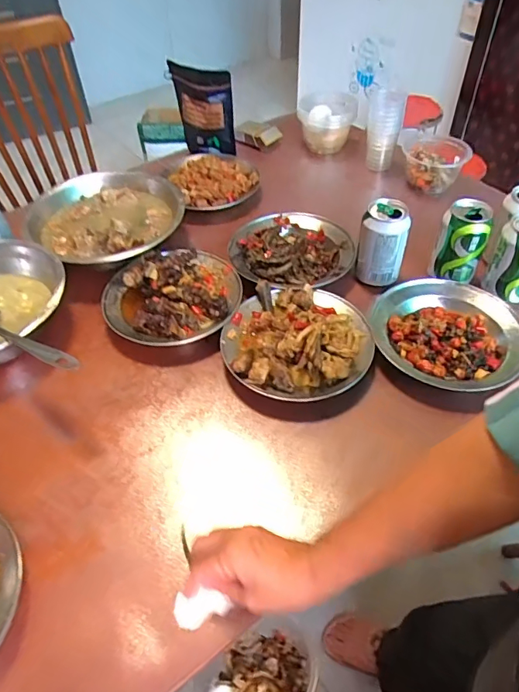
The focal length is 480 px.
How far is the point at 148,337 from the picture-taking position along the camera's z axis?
63.4cm

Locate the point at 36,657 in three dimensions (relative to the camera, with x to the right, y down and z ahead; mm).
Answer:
(-191, 267, 409)

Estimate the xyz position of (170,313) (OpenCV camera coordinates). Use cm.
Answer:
(-11.8, -4.4, 63.8)

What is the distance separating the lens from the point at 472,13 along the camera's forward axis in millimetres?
1831

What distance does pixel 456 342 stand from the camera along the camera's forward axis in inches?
24.05

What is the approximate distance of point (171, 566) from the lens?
1.478ft

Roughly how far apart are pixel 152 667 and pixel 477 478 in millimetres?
307

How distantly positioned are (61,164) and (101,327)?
1.12 metres

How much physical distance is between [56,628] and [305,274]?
0.53m

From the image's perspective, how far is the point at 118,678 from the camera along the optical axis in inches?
15.60

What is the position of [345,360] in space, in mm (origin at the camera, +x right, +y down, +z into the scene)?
(104, 17, 579)

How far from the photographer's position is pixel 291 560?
1.283ft

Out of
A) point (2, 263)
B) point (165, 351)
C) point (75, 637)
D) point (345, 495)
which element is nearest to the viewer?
point (75, 637)

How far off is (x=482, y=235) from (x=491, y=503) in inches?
16.80

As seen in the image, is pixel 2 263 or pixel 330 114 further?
pixel 330 114

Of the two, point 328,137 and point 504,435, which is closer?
point 504,435

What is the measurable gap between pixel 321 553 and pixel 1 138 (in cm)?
148.6

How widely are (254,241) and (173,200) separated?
178 mm

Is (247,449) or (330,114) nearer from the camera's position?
(247,449)

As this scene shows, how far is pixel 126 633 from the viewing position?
419mm

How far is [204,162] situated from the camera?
0.87m

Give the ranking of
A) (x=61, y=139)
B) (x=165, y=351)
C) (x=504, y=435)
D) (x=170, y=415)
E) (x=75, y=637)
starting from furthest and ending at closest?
1. (x=61, y=139)
2. (x=165, y=351)
3. (x=170, y=415)
4. (x=75, y=637)
5. (x=504, y=435)

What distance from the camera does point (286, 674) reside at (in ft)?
1.42
